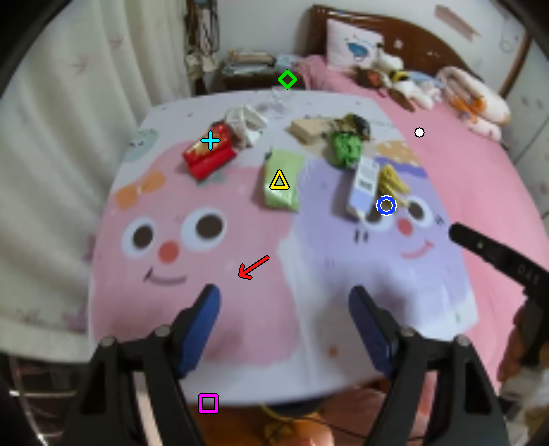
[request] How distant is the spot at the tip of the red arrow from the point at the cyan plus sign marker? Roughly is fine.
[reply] The Euclidean distance from the point at the cyan plus sign marker to the spot at the tip of the red arrow measures 244 mm.
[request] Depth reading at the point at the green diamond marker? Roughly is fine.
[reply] The point at the green diamond marker sits 1013 mm from the camera.
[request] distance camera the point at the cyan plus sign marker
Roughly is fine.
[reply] From the viewpoint of this photo, the point at the cyan plus sign marker is 341 mm away.
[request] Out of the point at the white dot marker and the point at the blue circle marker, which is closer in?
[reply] In the depth comparison of the point at the white dot marker and the point at the blue circle marker, the closer one is the point at the blue circle marker.
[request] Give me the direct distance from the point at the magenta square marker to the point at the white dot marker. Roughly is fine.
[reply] The Euclidean distance from the point at the magenta square marker to the point at the white dot marker measures 1159 mm.
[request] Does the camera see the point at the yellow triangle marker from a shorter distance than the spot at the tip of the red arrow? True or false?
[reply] false
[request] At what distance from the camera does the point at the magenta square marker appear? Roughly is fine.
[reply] From where the picture was taken, the point at the magenta square marker is about 199 mm away.
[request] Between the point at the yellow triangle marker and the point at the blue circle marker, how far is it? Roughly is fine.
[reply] Measured point to point, the point at the blue circle marker and the point at the yellow triangle marker are 198 mm apart.
